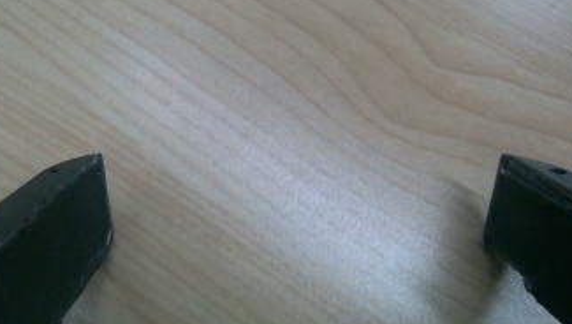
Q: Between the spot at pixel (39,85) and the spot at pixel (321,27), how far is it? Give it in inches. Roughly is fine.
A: 3 inches
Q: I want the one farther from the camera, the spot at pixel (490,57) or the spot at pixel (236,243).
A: the spot at pixel (490,57)
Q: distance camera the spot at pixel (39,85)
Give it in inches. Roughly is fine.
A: 4 inches
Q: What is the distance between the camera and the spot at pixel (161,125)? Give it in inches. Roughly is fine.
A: 4 inches
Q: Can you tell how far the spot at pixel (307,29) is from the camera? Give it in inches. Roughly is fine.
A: 5 inches
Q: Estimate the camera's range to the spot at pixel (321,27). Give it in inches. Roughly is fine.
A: 5 inches
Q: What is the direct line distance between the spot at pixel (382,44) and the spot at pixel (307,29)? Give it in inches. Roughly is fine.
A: 1 inch
